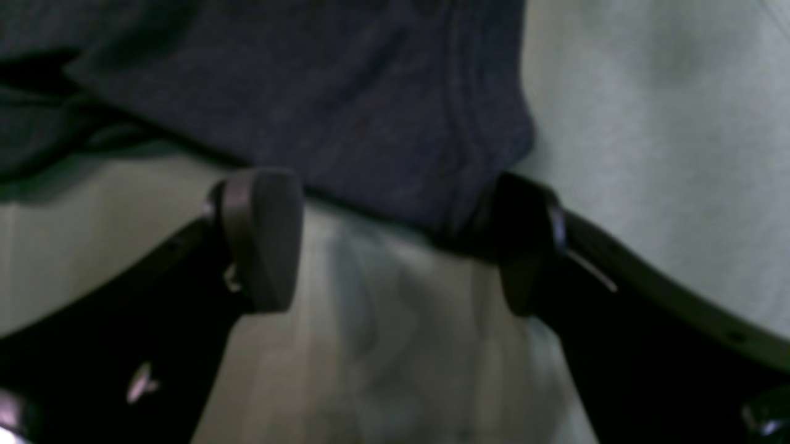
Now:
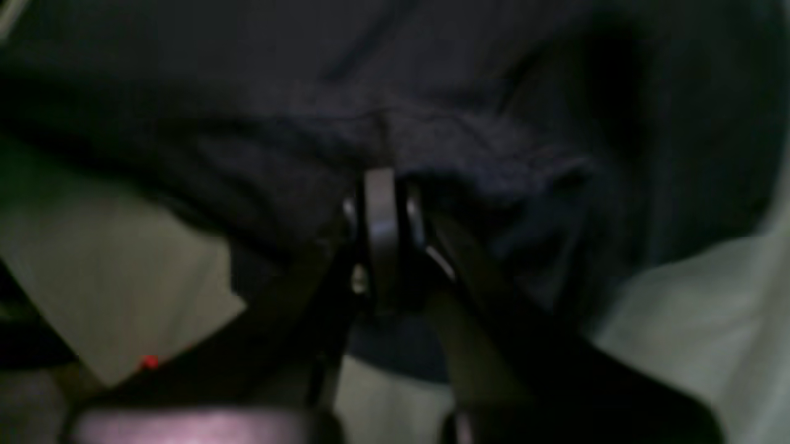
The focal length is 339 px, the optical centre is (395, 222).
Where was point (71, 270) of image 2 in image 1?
out of view
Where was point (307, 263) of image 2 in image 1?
on the gripper
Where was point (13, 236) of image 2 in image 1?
out of view
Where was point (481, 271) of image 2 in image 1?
on the gripper
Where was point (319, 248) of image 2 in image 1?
on the gripper
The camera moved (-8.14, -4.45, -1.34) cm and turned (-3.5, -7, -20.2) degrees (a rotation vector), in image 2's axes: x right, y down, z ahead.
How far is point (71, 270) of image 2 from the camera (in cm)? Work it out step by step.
Same point in image 1: out of view, so can't triangulate
Depth ≈ 25.6 cm
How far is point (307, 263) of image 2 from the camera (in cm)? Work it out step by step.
Same point in image 1: it moves with the camera, so can't triangulate
Depth ≈ 8.1 cm
